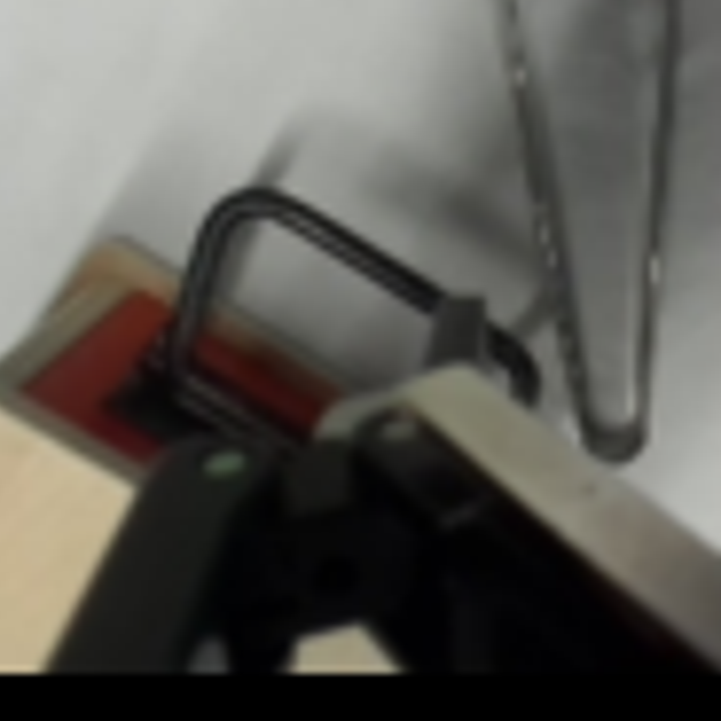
Question: How far does pixel (591, 176) sit from pixel (458, 74)?
A: 113 mm
B: 55 mm
Answer: B

Question: Taking depth into account, what's the distance between pixel (685, 254) and pixel (489, 192)?
A: 70 mm
B: 13 mm
C: 39 mm
D: 22 mm
Answer: A

Question: depth from camera for pixel (184, 505)
A: 104 mm
B: 71 mm
C: 48 mm
D: 153 mm
Answer: A

Question: Camera distance of pixel (35, 43)?
A: 1465 mm
B: 308 mm
C: 3196 mm
D: 671 mm
Answer: B

Question: What's the range from the camera to pixel (489, 192)?
A: 305 mm
B: 625 mm
Answer: A

Question: how far away is pixel (544, 11) from the camera in this shot
A: 281 mm
B: 181 mm
C: 676 mm
D: 436 mm
Answer: A

Question: Work out how far pixel (35, 43) is from pixel (544, 11).
A: 256 mm
B: 159 mm
Answer: B

